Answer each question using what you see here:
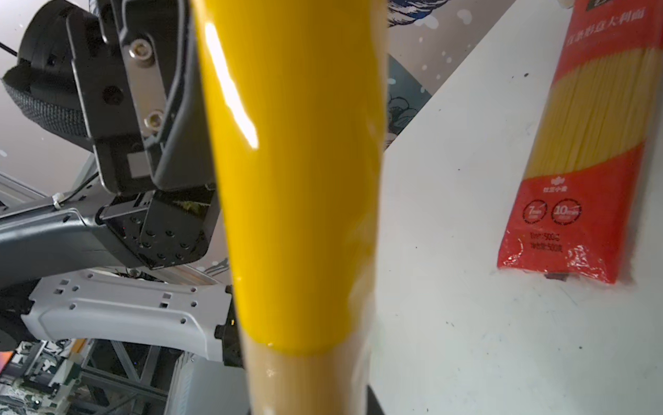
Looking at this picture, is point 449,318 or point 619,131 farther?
point 449,318

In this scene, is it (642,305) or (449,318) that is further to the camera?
(449,318)

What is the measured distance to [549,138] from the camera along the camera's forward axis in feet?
1.070

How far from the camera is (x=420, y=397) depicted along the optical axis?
33.0 cm

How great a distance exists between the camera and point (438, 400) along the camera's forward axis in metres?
0.317

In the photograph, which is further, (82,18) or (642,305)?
(642,305)

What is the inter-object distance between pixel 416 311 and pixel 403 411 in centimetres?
9.0

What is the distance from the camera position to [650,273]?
0.248 metres

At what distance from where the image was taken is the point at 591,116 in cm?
30.5

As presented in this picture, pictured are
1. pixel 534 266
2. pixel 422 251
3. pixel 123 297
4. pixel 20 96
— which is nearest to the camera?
pixel 20 96

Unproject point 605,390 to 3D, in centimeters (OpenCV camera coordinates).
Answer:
(17.5, 10.9, 23.7)

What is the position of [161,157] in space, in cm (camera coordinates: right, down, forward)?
(-5.6, -1.5, 11.3)

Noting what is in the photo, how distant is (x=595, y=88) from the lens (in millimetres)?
313

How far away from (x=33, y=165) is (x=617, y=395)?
79.3 centimetres

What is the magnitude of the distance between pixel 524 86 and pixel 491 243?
18.8 centimetres

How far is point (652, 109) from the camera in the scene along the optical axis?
285 mm

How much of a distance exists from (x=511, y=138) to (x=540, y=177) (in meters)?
0.090

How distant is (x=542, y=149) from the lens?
1.078 feet

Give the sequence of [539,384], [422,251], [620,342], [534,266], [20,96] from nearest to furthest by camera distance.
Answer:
[20,96] → [620,342] → [539,384] → [534,266] → [422,251]

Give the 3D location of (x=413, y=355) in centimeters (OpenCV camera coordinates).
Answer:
(7.9, 13.6, 35.7)

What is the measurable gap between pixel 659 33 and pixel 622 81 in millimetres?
47

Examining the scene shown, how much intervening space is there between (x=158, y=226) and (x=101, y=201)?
0.064m

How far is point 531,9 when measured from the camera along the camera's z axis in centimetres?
46.9
